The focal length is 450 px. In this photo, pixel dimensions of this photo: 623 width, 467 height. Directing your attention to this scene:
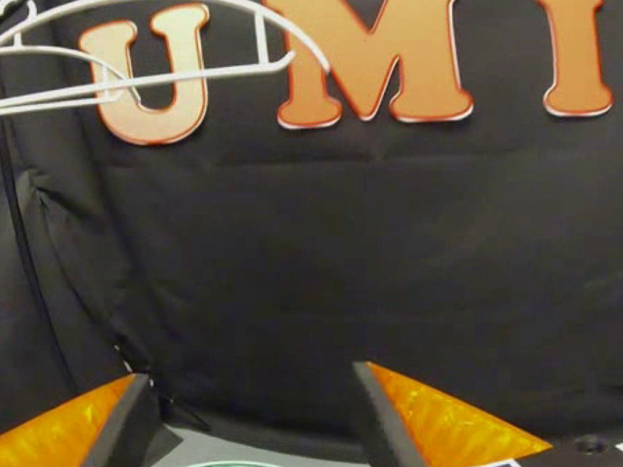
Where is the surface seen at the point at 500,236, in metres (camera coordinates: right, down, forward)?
(0.382, 0.015, 0.826)

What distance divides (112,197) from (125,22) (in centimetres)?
49.1

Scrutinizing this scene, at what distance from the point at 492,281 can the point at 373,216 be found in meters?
0.299

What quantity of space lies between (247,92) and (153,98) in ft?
0.733

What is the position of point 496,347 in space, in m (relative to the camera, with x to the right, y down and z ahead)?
(0.422, 0.294, 0.898)

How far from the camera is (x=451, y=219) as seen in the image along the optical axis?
0.831 m

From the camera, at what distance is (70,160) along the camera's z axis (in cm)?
101.4

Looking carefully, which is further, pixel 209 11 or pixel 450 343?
pixel 450 343

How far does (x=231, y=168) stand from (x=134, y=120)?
0.873ft

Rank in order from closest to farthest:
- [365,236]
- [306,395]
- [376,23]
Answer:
[376,23], [365,236], [306,395]

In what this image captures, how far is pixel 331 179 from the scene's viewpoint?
2.783 feet

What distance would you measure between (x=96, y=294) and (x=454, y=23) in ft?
3.926

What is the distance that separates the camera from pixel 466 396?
0.950 metres

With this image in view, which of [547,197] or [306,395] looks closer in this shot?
[547,197]

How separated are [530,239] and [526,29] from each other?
18.36 inches

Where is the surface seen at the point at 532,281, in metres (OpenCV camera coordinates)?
(0.469, 0.124, 0.841)

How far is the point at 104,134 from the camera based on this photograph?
948mm

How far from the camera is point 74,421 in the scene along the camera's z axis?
10.9cm

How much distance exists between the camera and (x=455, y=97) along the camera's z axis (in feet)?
2.478

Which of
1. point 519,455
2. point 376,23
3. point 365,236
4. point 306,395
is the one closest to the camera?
point 519,455

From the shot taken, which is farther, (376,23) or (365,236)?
(365,236)

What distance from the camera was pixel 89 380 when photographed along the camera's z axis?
3.621ft

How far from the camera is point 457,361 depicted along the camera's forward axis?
0.923 meters
